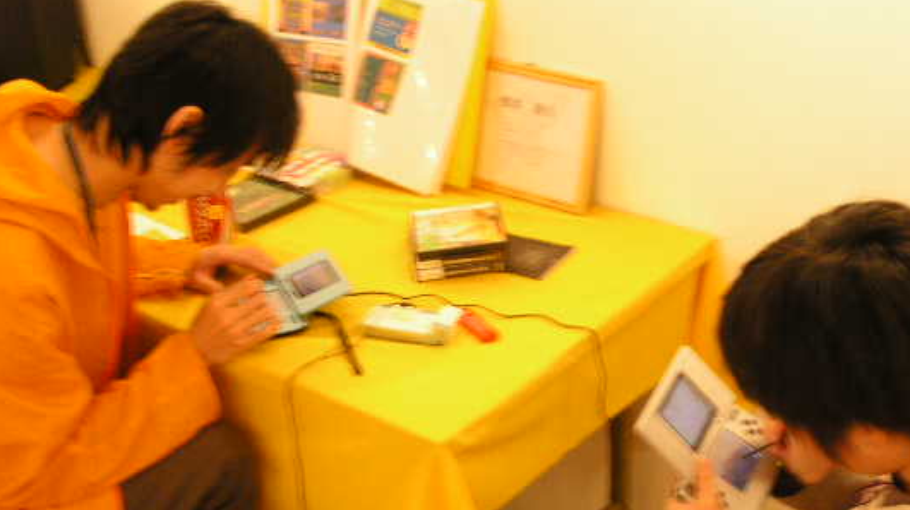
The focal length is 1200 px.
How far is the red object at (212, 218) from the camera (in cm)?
179.6
